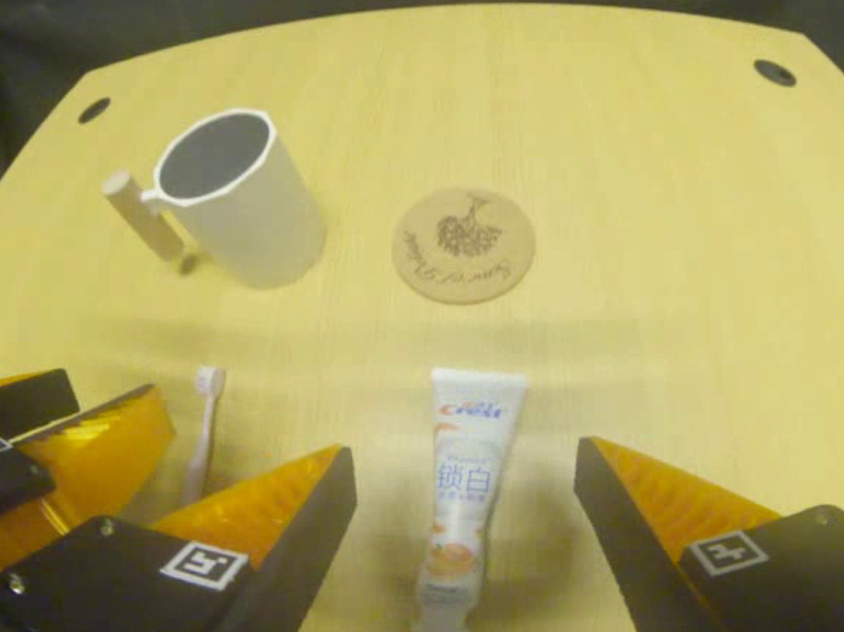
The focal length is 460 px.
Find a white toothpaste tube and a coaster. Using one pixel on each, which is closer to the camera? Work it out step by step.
White toothpaste tube: pixel (459, 499), depth ≈ 18.0 cm
Coaster: pixel (463, 244), depth ≈ 29.3 cm
Depths: 18.0 < 29.3
Closer: white toothpaste tube
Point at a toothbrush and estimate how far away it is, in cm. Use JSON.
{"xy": [208, 383], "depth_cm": 23.6}
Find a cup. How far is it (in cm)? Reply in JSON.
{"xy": [240, 196], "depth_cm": 21.2}
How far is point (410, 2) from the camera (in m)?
0.54
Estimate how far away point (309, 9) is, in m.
0.55
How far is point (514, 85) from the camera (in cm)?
40.6
